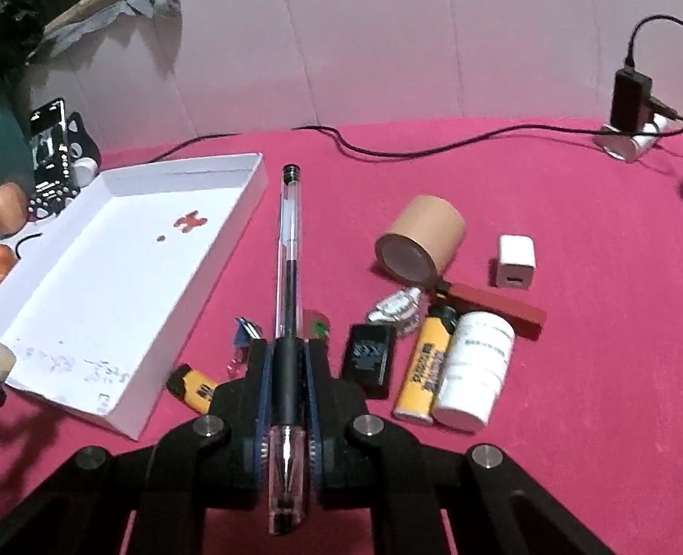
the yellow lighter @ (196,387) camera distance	234 millimeters
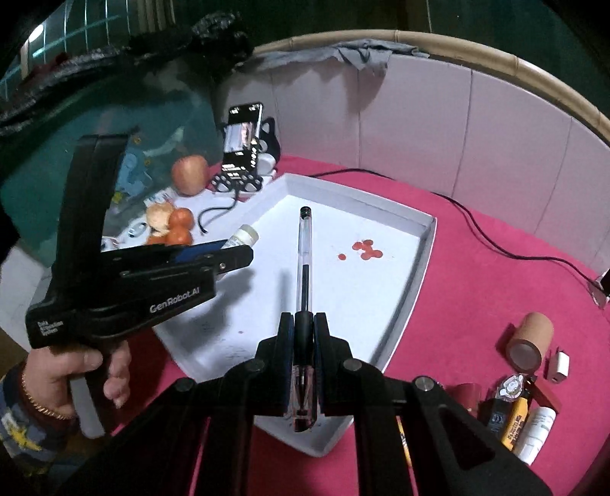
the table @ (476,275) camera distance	251 millimeters
